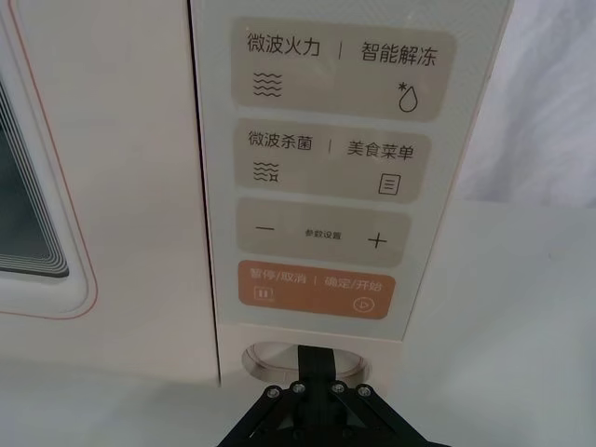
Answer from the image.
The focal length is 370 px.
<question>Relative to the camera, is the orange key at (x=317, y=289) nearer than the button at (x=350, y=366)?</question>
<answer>Yep</answer>
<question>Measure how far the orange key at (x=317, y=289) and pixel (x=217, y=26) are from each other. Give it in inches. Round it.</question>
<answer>4</answer>
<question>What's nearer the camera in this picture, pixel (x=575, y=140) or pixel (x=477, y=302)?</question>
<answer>pixel (x=477, y=302)</answer>
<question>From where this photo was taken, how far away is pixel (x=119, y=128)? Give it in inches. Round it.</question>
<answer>4</answer>
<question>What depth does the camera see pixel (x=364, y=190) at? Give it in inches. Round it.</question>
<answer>5</answer>
